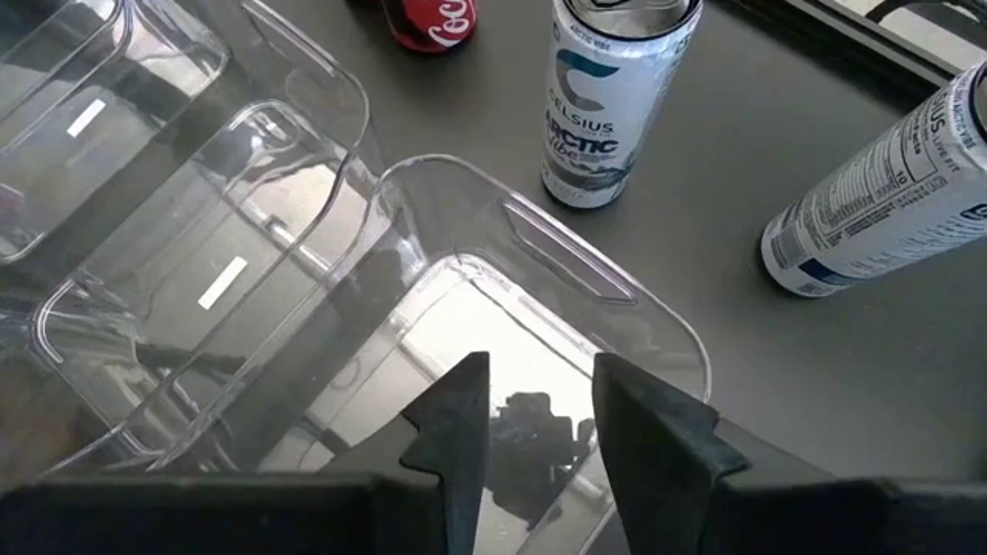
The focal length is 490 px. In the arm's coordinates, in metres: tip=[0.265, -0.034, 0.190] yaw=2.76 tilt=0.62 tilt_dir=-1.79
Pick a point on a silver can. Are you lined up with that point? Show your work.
Silver can: at (896, 208)
Where the gripper would land if lowered straight down: (548, 391)
Offset right in the image ≈ 0.143 m
Offset up in the image ≈ 0.069 m
Image right, in the arm's axes = (cos(yaw), sin(yaw)) = (cos(2.76), sin(2.76)) = (-0.928, 0.372)
Image up, in the arm's axes = (-sin(yaw), cos(yaw)) = (-0.372, -0.928)
Move = offset right * image right + offset up * image up = 0.143 * (-0.928, 0.372) + 0.069 * (-0.372, -0.928) = (-0.158, -0.011) m
New position = tip + move = (0.265, -0.034) + (-0.158, -0.011) = (0.107, -0.045) m
Length of the move = sqrt((-0.158)^2 + (-0.011)^2) = 0.158 m
Lined up (within 0.02 m)? 0.158 >= 0.02, so no
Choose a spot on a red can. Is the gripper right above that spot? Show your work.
Red can: at (434, 23)
Where the gripper would land if lowered straight down: (548, 391)
Offset right in the image ≈ -0.072 m
Offset up in the image ≈ 0.241 m
Image right, in the arm's axes = (cos(yaw), sin(yaw)) = (cos(2.76), sin(2.76)) = (-0.928, 0.372)
Image up, in the arm's axes = (-sin(yaw), cos(yaw)) = (-0.372, -0.928)
Move = offset right * image right + offset up * image up = -0.072 * (-0.928, 0.372) + 0.241 * (-0.372, -0.928) = (-0.023, -0.250) m
New position = tip + move = (0.265, -0.034) + (-0.023, -0.250) = (0.242, -0.284) m
Length of the move = sqrt((-0.023)^2 + (-0.250)^2) = 0.251 m
Lined up (within 0.02 m)? 0.251 >= 0.02, so no
